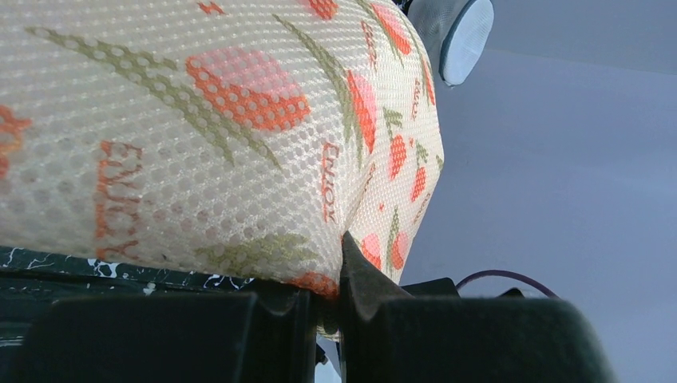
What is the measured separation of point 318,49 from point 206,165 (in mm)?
51

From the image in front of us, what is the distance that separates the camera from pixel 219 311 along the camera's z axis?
33 mm

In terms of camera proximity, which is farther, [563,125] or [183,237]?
[563,125]

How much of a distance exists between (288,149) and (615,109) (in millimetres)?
862

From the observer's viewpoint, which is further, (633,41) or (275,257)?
(633,41)

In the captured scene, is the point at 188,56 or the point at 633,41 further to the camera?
the point at 633,41

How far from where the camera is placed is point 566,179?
69.7 centimetres

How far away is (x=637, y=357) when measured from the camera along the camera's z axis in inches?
22.37

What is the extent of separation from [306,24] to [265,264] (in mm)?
72

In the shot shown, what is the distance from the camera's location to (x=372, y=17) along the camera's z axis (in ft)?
0.449

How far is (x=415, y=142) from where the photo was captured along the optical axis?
0.178m

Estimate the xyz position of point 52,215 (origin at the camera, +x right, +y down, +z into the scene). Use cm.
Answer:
(-5.2, 0.4, 6.4)

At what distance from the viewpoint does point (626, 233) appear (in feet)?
2.050

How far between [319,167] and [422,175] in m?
0.123

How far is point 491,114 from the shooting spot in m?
0.809

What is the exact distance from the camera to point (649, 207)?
62.1cm

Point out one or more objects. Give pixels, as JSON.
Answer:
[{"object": "mesh", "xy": [223, 136]}]

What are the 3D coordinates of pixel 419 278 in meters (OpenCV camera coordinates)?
(0.195, 0.186, 0.771)
